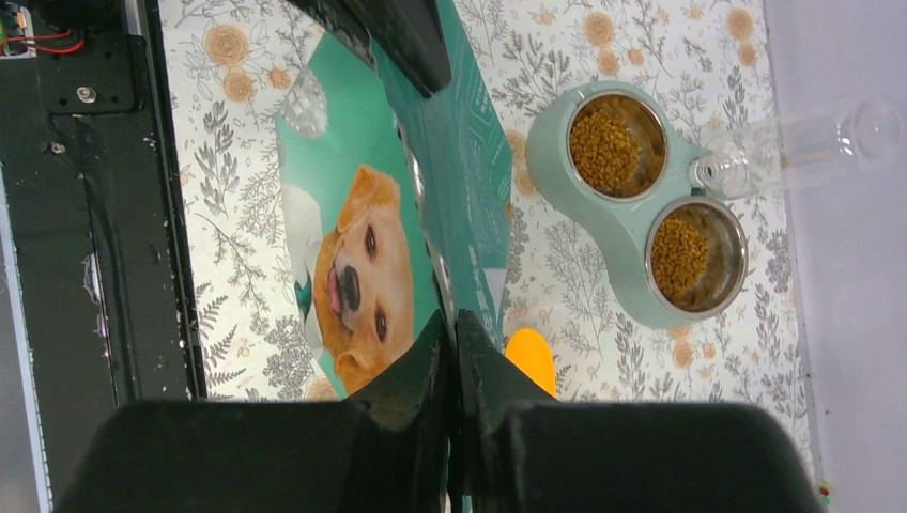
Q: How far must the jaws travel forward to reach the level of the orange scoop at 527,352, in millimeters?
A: 145
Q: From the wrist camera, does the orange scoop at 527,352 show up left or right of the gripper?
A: right
